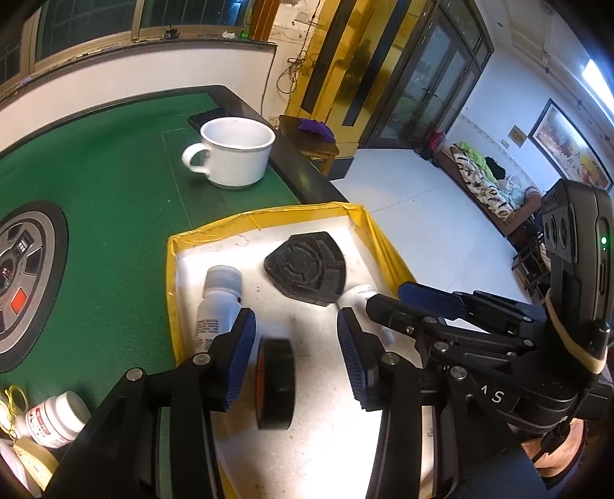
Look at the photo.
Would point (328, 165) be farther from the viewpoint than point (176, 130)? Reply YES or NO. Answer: YES.
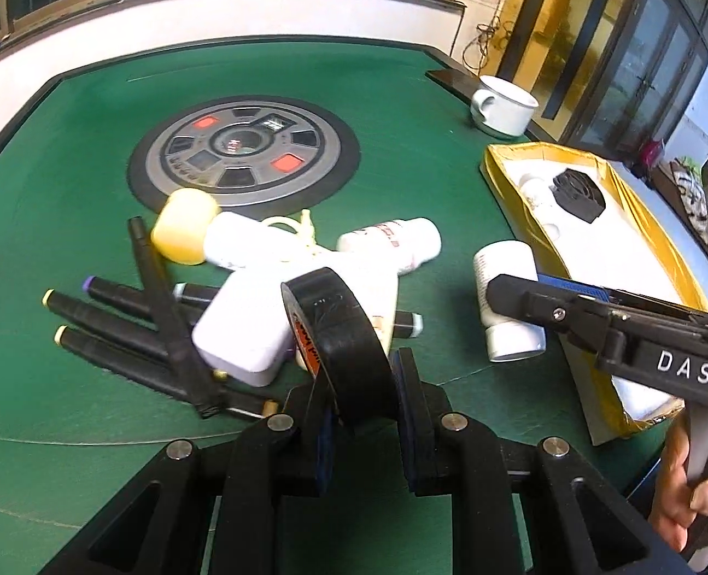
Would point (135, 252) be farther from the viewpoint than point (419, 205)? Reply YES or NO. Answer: NO.
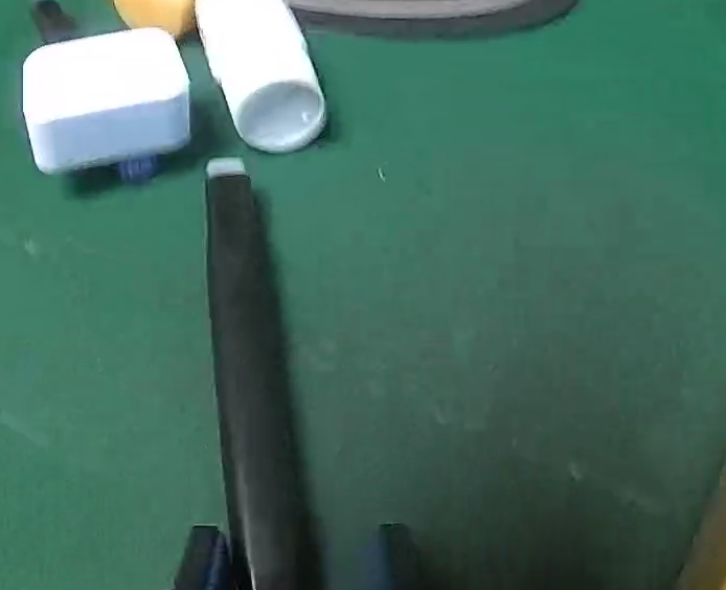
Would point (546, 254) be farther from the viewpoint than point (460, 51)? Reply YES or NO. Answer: NO.
